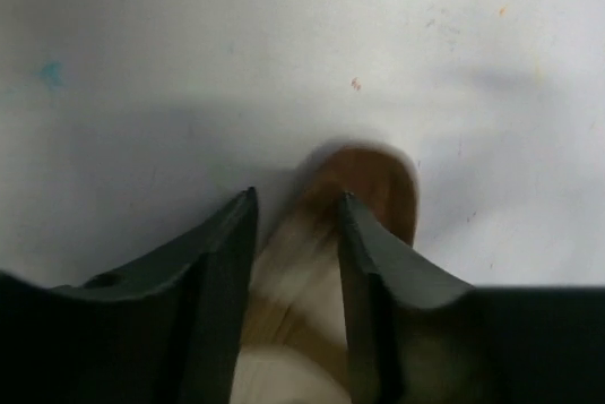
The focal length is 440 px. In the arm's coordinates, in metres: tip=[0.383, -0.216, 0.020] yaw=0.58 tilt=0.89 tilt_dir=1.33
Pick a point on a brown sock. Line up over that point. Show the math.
Brown sock: at (379, 190)
Spot straight below the gripper: (272, 189)
Offset right in the picture ≈ 0.056 m
Offset up in the picture ≈ -0.015 m
Picture right, in the arm's axes = (cos(yaw), sin(yaw)) = (cos(0.58), sin(0.58)) = (0.836, 0.548)
Picture up, in the arm's axes = (-sin(yaw), cos(yaw)) = (-0.548, 0.836)
Move = offset right · picture right + offset up · picture up = 0.056 · (0.836, 0.548) + (-0.015) · (-0.548, 0.836) = (0.055, 0.018) m
Target = tip + move = (0.383, -0.216) + (0.055, 0.018) = (0.438, -0.198) m
Distance to move = √(0.055² + 0.018²) = 0.058 m
Lined up already (within 0.02 m)? 0.058 ≥ 0.02, so no
